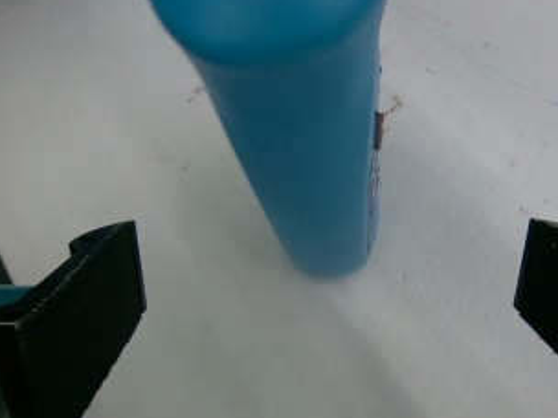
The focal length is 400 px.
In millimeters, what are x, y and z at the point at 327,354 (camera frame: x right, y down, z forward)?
(24, 70, 192)

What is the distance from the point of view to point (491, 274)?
0.635ft

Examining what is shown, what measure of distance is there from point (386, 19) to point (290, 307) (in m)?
0.203

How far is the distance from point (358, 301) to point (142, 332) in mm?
115

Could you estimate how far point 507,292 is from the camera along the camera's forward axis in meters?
0.189

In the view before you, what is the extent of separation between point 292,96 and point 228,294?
0.500 ft

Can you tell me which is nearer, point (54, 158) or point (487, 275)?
point (487, 275)

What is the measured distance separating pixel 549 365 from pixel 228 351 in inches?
5.83

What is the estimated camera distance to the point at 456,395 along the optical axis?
17.5 cm

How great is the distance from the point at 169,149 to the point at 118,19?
14.0 cm

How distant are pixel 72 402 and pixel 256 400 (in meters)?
0.134

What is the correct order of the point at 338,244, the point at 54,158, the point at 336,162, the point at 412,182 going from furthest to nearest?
the point at 54,158, the point at 412,182, the point at 338,244, the point at 336,162

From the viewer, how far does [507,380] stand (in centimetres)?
17.4

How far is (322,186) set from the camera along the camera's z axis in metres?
0.113

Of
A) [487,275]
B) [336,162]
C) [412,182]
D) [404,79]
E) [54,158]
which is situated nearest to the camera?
[336,162]

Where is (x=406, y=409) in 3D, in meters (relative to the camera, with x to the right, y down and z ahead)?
(0.057, 0.090, 0.176)

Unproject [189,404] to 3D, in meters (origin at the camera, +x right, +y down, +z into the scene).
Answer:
(-0.043, 0.095, 0.194)

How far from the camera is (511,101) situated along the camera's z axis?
23.0 cm

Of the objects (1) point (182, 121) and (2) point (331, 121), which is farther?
(1) point (182, 121)

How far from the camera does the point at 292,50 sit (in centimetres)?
6.8

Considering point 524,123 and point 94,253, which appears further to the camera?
point 524,123

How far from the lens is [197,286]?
8.57 inches

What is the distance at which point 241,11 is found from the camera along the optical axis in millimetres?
66
